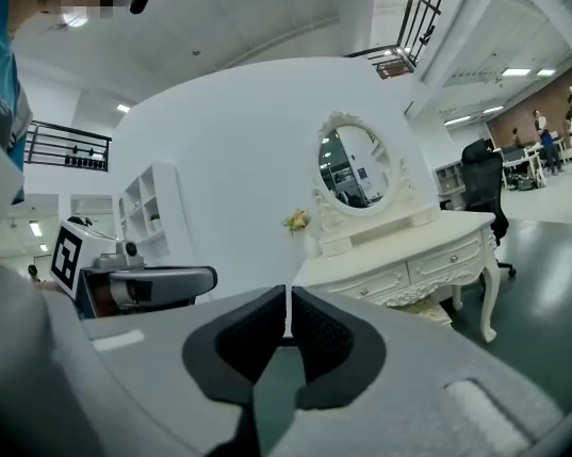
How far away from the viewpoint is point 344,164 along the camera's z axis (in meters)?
0.957

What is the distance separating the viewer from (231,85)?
110.4 cm

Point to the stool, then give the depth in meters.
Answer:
[421,308], 0.605 meters

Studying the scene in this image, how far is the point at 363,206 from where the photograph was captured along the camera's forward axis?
94.4 centimetres

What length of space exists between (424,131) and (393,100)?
3143 millimetres

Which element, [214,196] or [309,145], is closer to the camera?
[309,145]

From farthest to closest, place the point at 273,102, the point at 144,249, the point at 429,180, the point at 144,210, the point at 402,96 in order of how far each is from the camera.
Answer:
the point at 402,96
the point at 144,249
the point at 144,210
the point at 273,102
the point at 429,180

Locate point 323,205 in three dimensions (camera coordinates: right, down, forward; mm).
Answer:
(238, -148, 1003)

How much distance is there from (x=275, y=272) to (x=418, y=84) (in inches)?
150.97

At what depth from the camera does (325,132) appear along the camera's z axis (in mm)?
931

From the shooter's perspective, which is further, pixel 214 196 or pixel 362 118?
pixel 214 196

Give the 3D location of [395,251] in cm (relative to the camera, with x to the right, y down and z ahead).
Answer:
(46.7, 10.9, 61.3)

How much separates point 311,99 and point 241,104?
597 millimetres

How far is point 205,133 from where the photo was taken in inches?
48.41

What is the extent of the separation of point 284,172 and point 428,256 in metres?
0.943

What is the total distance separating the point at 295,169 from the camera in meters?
1.039

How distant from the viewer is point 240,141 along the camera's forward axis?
1136 mm

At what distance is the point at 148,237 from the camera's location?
4.140 ft
